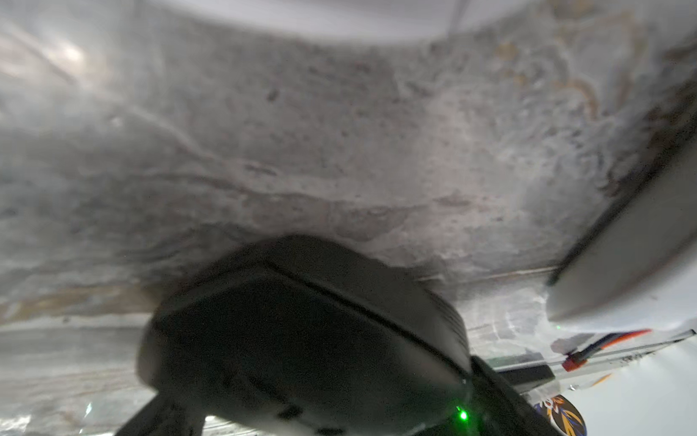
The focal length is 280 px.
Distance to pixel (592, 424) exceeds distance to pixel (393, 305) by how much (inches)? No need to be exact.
13 inches.

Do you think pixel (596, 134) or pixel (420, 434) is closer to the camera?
Pixel (596, 134).

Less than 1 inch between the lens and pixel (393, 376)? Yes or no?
No.

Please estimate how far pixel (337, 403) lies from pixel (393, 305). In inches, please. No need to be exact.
1 inch.

